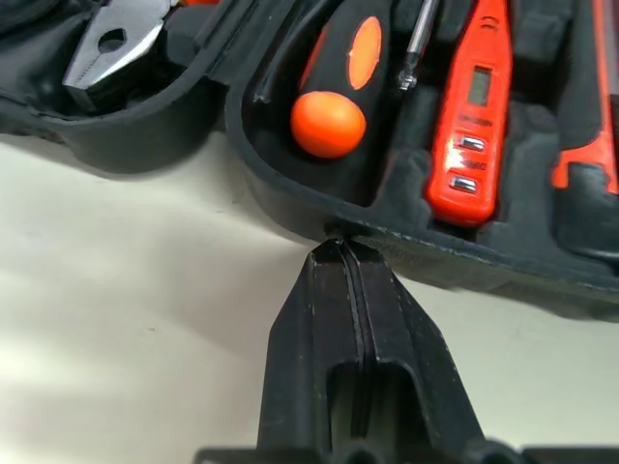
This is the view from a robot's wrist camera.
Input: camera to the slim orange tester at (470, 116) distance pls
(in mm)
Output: 104 millimetres
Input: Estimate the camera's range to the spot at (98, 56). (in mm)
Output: 105 millimetres
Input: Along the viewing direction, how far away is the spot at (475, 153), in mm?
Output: 99 millimetres
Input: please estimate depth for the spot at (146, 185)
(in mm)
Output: 111 millimetres
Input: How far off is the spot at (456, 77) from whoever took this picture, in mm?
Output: 112 millimetres
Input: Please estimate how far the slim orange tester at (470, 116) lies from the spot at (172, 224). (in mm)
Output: 87 millimetres
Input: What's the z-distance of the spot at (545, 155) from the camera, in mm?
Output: 103 millimetres
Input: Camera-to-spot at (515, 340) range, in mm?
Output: 100 millimetres
